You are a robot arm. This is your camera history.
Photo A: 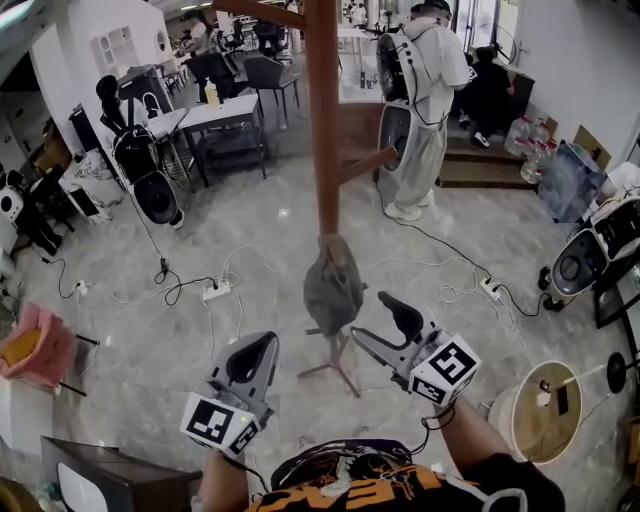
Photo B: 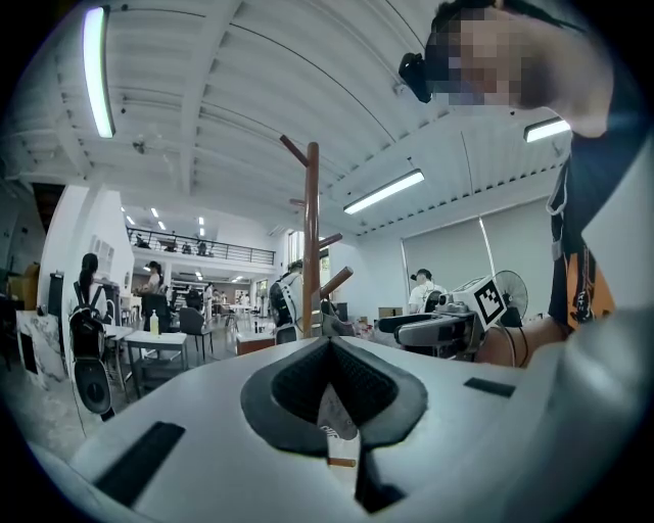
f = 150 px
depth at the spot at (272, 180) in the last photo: 1.98 meters.
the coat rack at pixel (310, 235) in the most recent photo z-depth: 0.31 meters.
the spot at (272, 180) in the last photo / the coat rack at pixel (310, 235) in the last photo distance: 2.14 meters.
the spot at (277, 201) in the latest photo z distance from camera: 2.47 meters.
